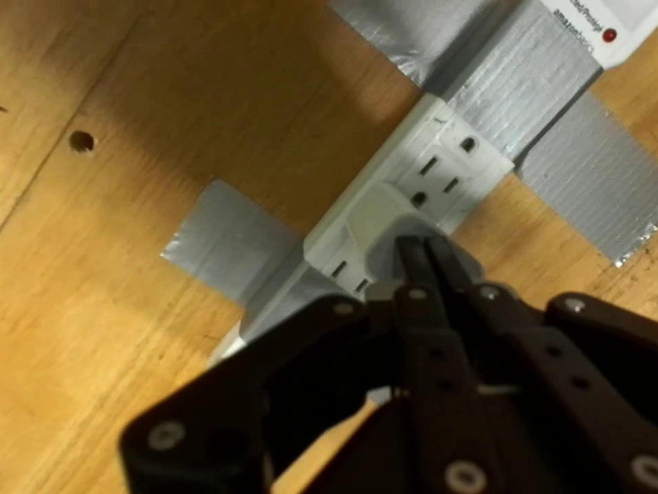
Between pixel 403,169 and pixel 521,420, which is nearer the lens?
(A) pixel 521,420 (B) pixel 403,169
(A)
Which of these two is further from the camera: pixel 114,224, pixel 550,102?
(A) pixel 114,224 (B) pixel 550,102
(A)
How far apart, point to point, are pixel 403,169 and pixel 521,420?
(A) 24.3 centimeters (B) 8.2 centimeters (C) 41.8 centimeters (D) 14.1 centimeters
(D)
Find the real distance, not the image one, between pixel 114,224 and pixel 550,102.
(A) 10.1 centimeters (B) 19.8 centimeters (C) 38.8 centimeters (D) 76.0 centimeters
(B)
How far into the scene is pixel 73,288, counting from the camera?
(A) 38.1 centimeters (B) 24.6 centimeters
(B)
Pixel 395,120 to pixel 73,288, how far?
(A) 17.1 centimeters (B) 3.4 centimeters (C) 5.9 centimeters (D) 10.0 centimeters
(A)
